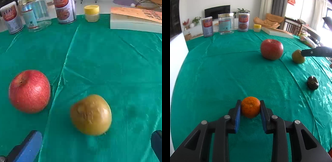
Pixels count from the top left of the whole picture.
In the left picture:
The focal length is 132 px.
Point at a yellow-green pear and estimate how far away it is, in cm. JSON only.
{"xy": [91, 114], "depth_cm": 14.7}
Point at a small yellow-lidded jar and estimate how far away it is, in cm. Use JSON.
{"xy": [91, 13], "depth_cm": 34.4}
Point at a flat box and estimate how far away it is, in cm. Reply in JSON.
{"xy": [143, 20], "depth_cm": 31.2}
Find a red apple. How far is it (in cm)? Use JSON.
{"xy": [29, 91], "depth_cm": 16.0}
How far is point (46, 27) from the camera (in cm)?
37.6
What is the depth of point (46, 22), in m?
0.370
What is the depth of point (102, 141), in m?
0.168
